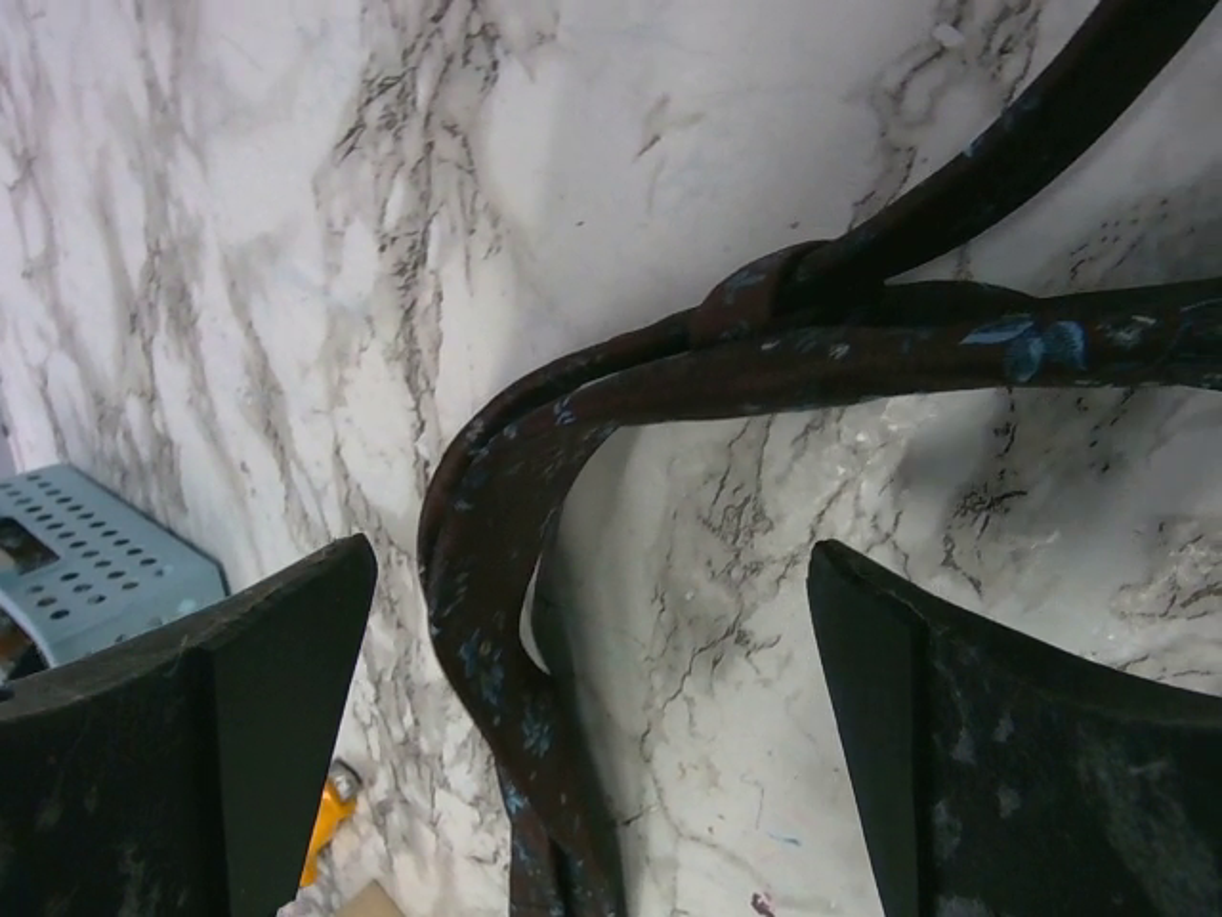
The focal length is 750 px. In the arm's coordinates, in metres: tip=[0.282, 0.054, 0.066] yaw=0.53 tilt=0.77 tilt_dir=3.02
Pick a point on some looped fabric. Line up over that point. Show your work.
Looped fabric: pixel (969, 339)
Where the gripper would land: (720, 472)
Error right in the image ≈ 0.061 m
Error up in the image ≈ 0.053 m
Image right, in the arm's axes = (cos(yaw), sin(yaw)) = (cos(0.53), sin(0.53)) = (0.863, 0.506)
Image up, in the arm's axes = (-sin(yaw), cos(yaw)) = (-0.506, 0.863)
Move = error right × image right + error up × image up = 0.061 × (0.863, 0.506) + 0.053 × (-0.506, 0.863) = (0.026, 0.077) m
Target = tip + move = (0.282, 0.054) + (0.026, 0.077) = (0.308, 0.131) m
Length of the move = √(0.026² + 0.077²) = 0.081 m
Already lined up (within 0.02 m)? 0.081 ≥ 0.02, so no
